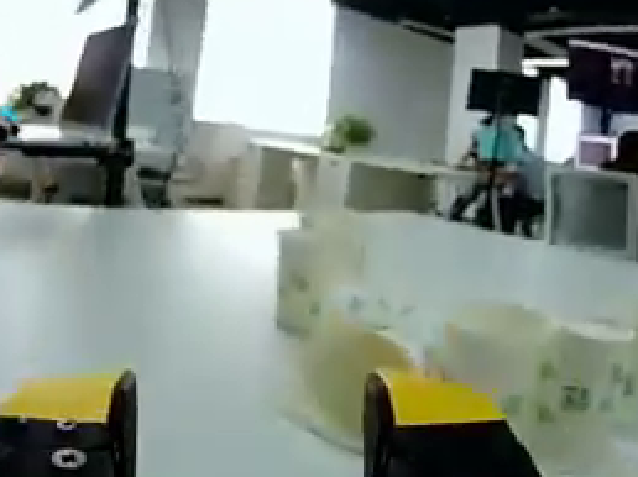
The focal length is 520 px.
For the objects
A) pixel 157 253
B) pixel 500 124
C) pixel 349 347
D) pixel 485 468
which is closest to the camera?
pixel 485 468

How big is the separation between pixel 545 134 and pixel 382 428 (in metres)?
5.97

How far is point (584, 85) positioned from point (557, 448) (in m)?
2.90

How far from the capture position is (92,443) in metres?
0.08

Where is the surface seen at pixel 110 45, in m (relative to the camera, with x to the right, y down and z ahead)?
(-0.425, -0.389, 0.958)

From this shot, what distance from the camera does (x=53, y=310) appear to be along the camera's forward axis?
410 mm

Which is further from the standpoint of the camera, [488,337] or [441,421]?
[488,337]

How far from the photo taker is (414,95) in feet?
20.40

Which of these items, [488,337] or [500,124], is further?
[500,124]

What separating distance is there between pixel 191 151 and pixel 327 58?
2.00m

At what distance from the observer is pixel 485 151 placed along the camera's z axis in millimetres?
4041

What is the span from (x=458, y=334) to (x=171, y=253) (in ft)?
1.46

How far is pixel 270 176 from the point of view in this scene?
5097 millimetres

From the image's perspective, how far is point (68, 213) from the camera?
0.75 meters

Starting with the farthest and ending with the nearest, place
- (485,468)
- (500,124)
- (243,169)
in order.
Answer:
(243,169), (500,124), (485,468)

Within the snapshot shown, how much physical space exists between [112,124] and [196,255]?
1.451 feet

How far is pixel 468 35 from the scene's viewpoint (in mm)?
5905

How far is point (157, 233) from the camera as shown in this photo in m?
0.73

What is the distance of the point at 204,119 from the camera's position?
17.092 feet

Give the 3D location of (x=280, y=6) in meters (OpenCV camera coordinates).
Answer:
(-0.383, -2.550, 5.368)

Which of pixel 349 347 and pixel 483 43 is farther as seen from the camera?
pixel 483 43

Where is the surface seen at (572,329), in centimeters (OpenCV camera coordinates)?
(14.8, 5.9, 28.0)

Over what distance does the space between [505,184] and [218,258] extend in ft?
12.44
